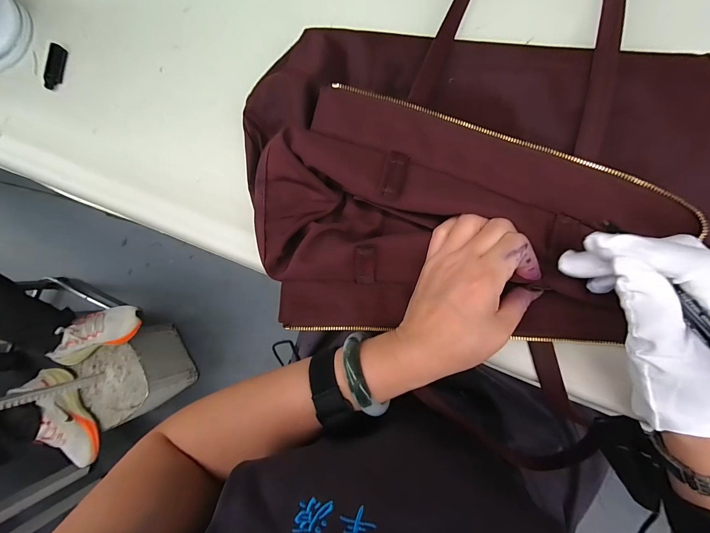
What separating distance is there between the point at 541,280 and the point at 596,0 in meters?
0.25

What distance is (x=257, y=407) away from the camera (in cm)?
24.6

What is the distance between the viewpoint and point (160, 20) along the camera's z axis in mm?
328

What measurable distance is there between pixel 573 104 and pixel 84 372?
119.0 cm

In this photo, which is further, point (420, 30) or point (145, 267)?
point (145, 267)

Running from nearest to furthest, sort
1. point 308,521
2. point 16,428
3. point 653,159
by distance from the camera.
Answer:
point 308,521 < point 653,159 < point 16,428

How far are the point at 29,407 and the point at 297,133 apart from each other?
3.219 feet

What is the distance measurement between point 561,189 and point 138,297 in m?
1.29

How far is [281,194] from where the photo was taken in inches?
10.57

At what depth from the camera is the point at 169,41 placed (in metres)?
0.33

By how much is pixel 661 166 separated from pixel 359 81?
23.7cm

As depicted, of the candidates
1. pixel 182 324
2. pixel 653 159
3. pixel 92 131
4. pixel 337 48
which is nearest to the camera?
pixel 653 159

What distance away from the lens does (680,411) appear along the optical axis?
0.606 ft

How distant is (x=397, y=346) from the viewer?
0.767 feet

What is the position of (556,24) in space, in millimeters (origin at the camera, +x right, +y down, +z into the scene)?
(177, -212, 276)

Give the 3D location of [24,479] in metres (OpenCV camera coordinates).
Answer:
(-0.789, 0.507, 0.747)

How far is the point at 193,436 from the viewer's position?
24.4cm

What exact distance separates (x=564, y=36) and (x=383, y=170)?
8.28 inches

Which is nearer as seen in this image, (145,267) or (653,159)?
(653,159)

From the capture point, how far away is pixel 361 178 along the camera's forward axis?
226 mm

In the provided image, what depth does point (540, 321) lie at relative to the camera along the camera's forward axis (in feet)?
0.81

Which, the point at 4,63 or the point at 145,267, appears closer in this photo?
the point at 4,63

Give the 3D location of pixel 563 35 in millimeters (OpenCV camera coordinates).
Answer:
(181, -200, 272)
